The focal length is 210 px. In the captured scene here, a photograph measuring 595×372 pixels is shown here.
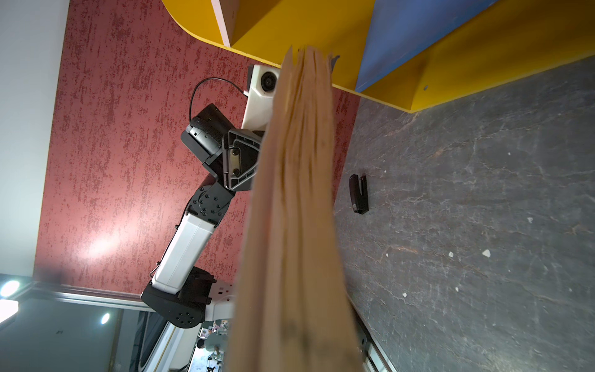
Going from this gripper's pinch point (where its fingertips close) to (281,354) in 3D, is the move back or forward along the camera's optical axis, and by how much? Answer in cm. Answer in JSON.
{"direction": "back", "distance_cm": 3.4}

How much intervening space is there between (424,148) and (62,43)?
1026mm

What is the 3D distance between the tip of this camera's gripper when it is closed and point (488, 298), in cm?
29.7

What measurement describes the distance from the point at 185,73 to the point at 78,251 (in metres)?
0.659

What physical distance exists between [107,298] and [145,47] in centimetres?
78.4

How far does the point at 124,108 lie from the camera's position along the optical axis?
0.668 meters

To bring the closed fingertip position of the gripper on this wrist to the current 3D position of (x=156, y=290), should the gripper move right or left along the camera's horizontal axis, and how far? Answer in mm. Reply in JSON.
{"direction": "left", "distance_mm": 258}

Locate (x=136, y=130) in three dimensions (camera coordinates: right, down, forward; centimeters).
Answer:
(-51.3, -15.5, 68.1)

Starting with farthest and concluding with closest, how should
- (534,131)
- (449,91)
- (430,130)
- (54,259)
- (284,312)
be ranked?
(54,259) > (430,130) > (449,91) > (534,131) > (284,312)

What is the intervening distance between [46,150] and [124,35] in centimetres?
41.2

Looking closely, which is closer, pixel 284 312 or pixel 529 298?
pixel 284 312

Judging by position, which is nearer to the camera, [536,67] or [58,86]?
[536,67]

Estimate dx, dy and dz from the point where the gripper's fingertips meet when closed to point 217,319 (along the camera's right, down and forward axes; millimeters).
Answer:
(-157, 218, 338)

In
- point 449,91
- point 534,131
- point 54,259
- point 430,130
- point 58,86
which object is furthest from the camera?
point 54,259

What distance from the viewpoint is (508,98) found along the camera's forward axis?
0.916 ft

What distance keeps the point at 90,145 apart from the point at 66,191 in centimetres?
16.0

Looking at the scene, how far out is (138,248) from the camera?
2.378 feet

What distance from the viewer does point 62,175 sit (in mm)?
661

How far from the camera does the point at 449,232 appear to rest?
31.8 centimetres

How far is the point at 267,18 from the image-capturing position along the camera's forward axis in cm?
38.4

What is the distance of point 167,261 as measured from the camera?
0.379m

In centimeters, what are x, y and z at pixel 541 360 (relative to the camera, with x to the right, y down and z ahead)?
(24.0, 16.2, 20.2)

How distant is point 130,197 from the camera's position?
0.702 meters

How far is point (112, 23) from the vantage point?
636 mm

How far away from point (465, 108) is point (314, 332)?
0.414m

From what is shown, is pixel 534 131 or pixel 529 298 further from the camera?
pixel 534 131

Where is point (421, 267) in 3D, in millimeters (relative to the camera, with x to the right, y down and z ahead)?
(216, 138, 352)
